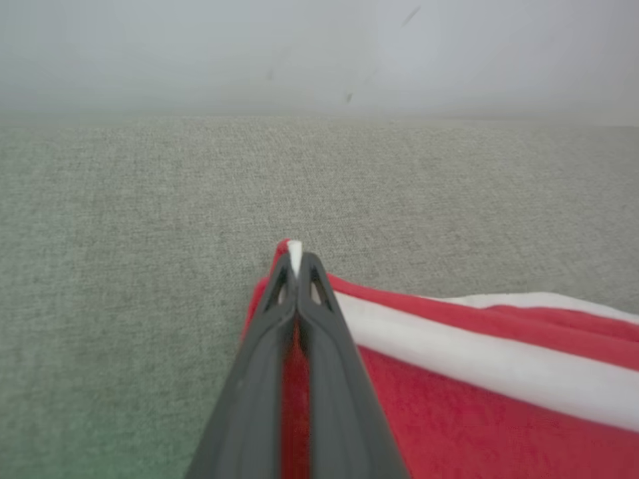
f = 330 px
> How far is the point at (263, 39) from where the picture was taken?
I'd estimate 23.7 cm.
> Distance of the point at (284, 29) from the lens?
Its depth is about 23.6 cm.
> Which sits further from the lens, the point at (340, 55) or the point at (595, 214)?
The point at (340, 55) is the more distant one.
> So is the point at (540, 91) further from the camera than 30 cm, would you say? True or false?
true
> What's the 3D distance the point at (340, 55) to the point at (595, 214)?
About 21.1 cm apart.
